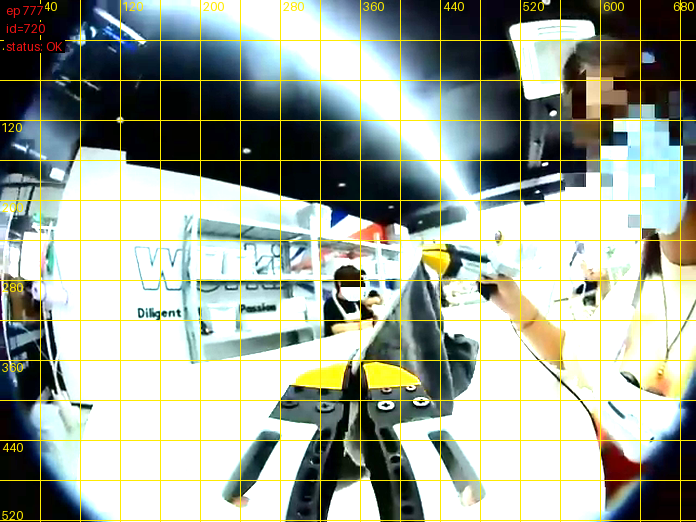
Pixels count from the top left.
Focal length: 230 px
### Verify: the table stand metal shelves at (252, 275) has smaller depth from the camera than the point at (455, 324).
no

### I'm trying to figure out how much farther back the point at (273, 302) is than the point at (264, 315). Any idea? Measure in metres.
0.69 meters

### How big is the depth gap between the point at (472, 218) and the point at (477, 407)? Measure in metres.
5.75 meters

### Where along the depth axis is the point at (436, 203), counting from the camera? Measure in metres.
5.33 meters

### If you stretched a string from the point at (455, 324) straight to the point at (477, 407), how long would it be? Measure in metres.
0.95 meters

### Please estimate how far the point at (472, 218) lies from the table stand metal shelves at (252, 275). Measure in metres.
6.17 meters

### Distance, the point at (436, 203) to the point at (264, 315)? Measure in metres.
4.72 meters

